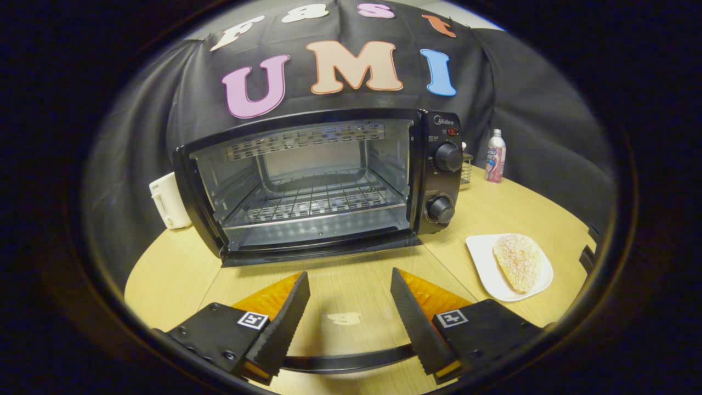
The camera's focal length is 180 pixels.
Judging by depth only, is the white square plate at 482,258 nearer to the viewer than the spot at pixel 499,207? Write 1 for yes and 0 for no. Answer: 1
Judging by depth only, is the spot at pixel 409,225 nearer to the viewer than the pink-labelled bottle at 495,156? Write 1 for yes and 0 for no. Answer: 1
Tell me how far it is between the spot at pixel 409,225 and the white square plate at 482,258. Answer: About 116 mm.
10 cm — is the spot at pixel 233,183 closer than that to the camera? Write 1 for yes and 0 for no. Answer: 0
